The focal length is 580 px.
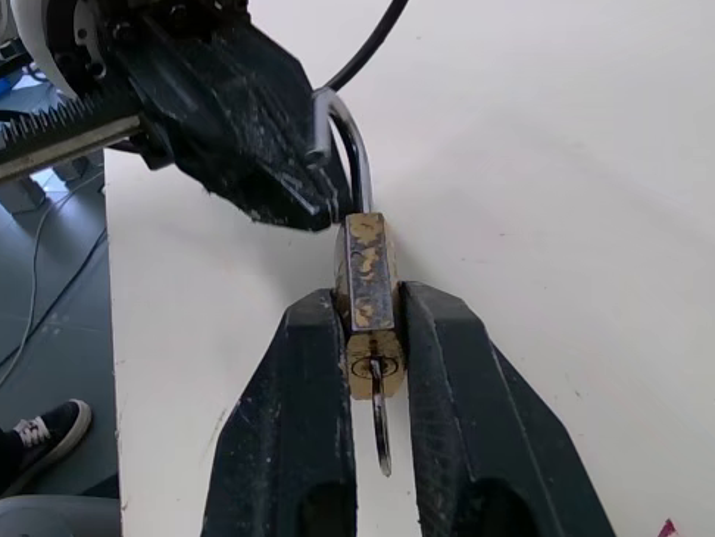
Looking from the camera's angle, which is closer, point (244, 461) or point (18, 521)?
point (244, 461)

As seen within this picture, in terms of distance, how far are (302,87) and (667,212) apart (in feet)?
0.574

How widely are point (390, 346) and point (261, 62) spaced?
0.074 meters

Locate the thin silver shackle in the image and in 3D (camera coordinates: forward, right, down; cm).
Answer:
[353, 156], at (11.1, -0.1, -2.1)

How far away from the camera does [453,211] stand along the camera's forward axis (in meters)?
0.261

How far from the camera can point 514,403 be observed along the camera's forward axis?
0.231 feet

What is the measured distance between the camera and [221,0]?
14.1 centimetres

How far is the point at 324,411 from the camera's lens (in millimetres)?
67

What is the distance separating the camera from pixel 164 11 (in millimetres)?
135

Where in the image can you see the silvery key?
(378, 442)

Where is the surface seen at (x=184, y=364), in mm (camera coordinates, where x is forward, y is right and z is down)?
(247, -75, 41)

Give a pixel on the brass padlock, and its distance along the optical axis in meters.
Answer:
(364, 274), 0.096 meters

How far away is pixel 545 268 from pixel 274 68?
0.145 meters

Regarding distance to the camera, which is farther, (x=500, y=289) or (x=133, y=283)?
(x=133, y=283)

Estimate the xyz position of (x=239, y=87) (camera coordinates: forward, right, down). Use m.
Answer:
(0.120, -0.025, -0.038)

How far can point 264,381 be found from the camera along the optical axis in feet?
0.241

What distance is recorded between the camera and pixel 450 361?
75 mm

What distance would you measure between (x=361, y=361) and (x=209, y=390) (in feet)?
0.520

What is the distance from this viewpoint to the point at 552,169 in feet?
0.862

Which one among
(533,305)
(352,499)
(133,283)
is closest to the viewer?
(352,499)
